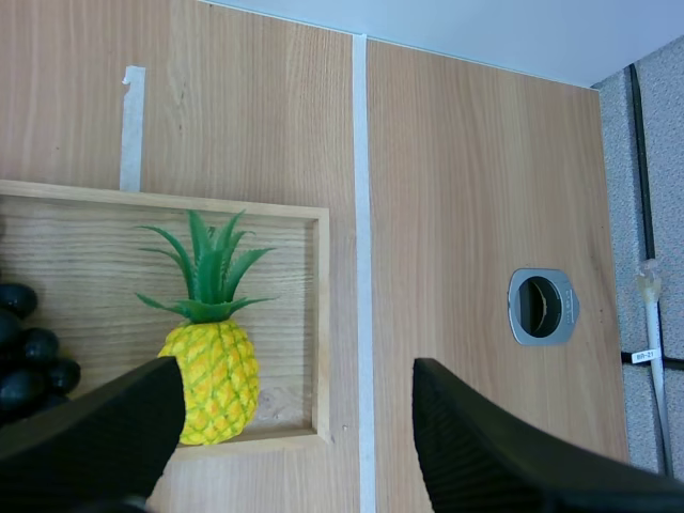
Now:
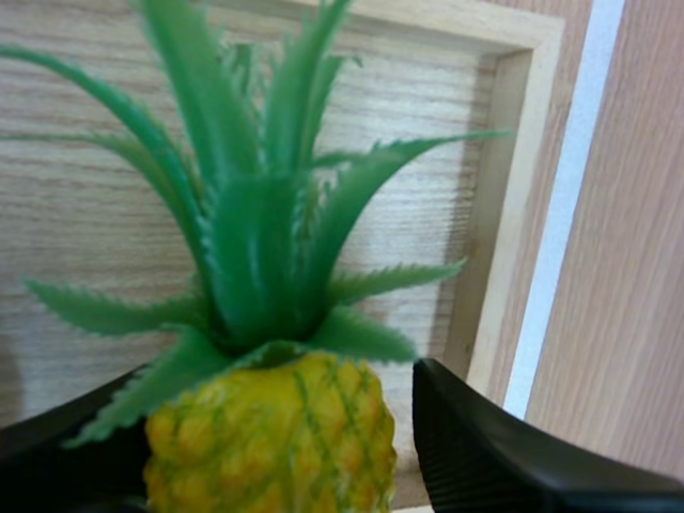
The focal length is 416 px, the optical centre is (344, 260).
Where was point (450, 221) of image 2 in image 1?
[303, 289]
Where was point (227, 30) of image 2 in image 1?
[206, 222]
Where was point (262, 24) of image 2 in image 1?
[217, 219]
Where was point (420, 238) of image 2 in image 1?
[290, 297]
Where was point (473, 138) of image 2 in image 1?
[307, 253]
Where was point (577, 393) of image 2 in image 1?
[404, 388]
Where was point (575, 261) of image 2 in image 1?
[379, 309]
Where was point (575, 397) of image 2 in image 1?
[403, 390]
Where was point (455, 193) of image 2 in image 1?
[304, 276]
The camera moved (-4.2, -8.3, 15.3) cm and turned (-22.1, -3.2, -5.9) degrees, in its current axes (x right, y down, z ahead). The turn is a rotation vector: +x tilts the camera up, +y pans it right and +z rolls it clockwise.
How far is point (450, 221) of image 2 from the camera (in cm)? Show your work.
In image 1: (303, 289)
Lens distortion: small
With the camera's turn undone = (303, 289) rotated by (22.1, 3.2, 5.9) degrees = (331, 121)
Shift in x = 331 - 450 = -119 px
Pixels from centre = 331 - 344 = -13 px
Depth = (focal length * move right - pixels from centre * move ahead) / shift = (416 * (-4.2) - (-13) * 15.3) / (-119) = (-1747.2 - (-198.9)) / (-119) = -1548.3 / (-119) = 13.0 cm
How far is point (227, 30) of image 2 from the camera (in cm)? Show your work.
In image 1: (206, 222)
Lens distortion: small
With the camera's turn undone = (206, 222) rotated by (22.1, 3.2, 5.9) degrees = (230, 32)
Shift in x = 230 - 227 = 3 px, too small to triangulate
Depth ≈ 9.4 cm
